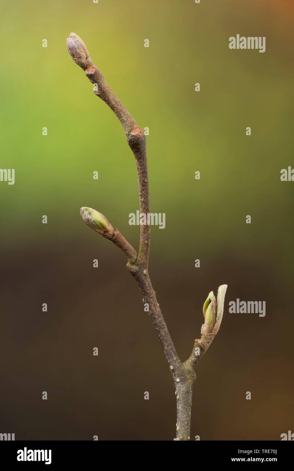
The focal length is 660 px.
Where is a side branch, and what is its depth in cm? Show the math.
Location: (208, 325)
Edges: (192, 366), (224, 284)
Apparent size = √((224 − 192)² + (366 − 284)²) = 88 px
Actual size ≈ 2.0 cm
Distance = focal length × actual size / apparent size = 660 × 2.0 / 88 = 15.0 cm
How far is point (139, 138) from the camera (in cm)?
13.6
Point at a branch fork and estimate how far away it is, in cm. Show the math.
Location: (140, 258)
Edges: (75, 35), (188, 439)
Apparent size = √((188 − 75)² + (439 − 35)²) = 420 px
Actual size ≈ 9.0 cm
Distance = focal length × actual size / apparent size = 660 × 9.0 / 420 = 14.1 cm
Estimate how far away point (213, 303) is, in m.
0.142
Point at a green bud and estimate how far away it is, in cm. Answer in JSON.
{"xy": [209, 313], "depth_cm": 14.3}
